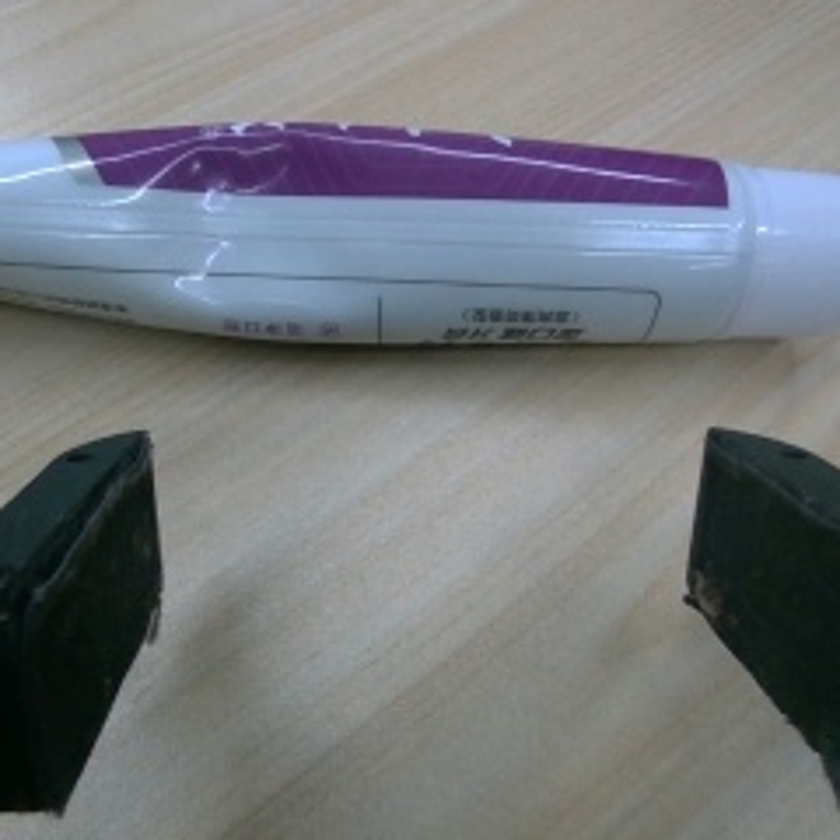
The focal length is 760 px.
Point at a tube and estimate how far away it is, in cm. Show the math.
Position in the image: (299, 232)
Edges: (250, 124), (250, 337)
Apparent size = 337 - 124 = 213 px
True size ≈ 3.5 cm
Distance from the camera = focal length × true size / apparent size = 760 × 3.5 / 213 = 12.5 cm
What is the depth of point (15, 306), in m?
0.15
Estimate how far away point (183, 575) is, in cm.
12.2
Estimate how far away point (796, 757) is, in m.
0.11
